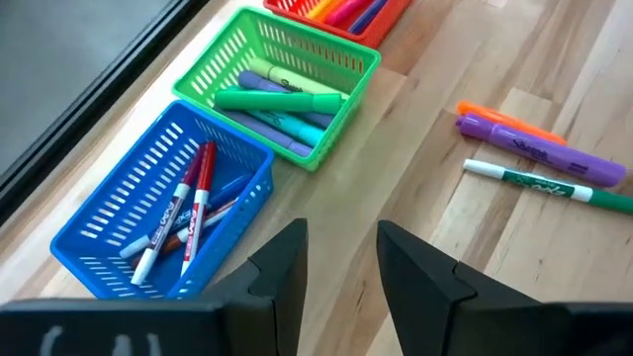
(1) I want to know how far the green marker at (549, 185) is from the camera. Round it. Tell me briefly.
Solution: From the viewpoint of this photo, the green marker at (549, 185) is 24 cm away.
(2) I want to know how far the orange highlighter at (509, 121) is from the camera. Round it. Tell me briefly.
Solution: From the viewpoint of this photo, the orange highlighter at (509, 121) is 27 cm away.
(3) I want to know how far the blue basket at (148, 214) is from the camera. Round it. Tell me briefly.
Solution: From the viewpoint of this photo, the blue basket at (148, 214) is 29 cm away.
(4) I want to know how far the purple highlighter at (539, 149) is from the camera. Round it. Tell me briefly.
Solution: From the viewpoint of this photo, the purple highlighter at (539, 149) is 25 cm away.
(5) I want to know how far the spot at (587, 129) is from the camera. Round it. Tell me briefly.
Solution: From the viewpoint of this photo, the spot at (587, 129) is 26 cm away.
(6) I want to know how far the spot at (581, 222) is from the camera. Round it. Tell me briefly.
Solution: From the viewpoint of this photo, the spot at (581, 222) is 24 cm away.
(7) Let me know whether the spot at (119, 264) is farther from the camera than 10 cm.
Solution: yes
